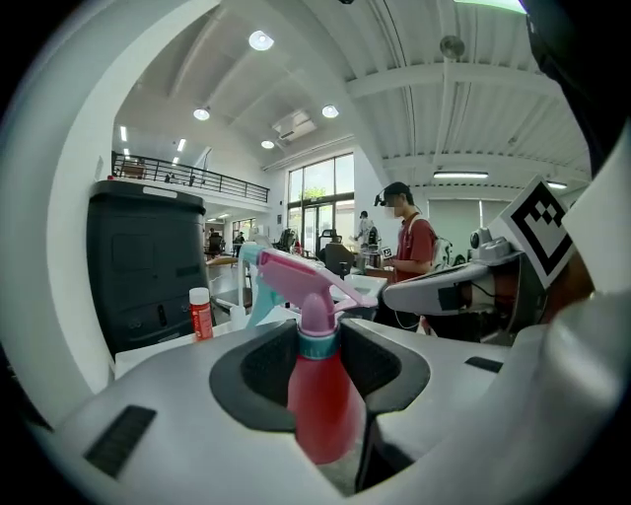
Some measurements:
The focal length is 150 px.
Tell me the distance between the camera and point (x=300, y=185). Answer: 6.31 m
In this picture, how far from the camera is point (x=249, y=198)? Answer: 6.06 m
Is the camera more than 10 m away from point (x=351, y=162)? Yes or no? Answer: No
Point (x=300, y=185) from point (x=249, y=198), distance? Answer: 2.31 m
Please tell me whether point (x=193, y=147) or point (x=267, y=272) is farther from the camera. Answer: Point (x=193, y=147)
Is point (x=257, y=172) farther from the camera than point (x=278, y=117), or is it the other way around? Answer: Point (x=257, y=172)
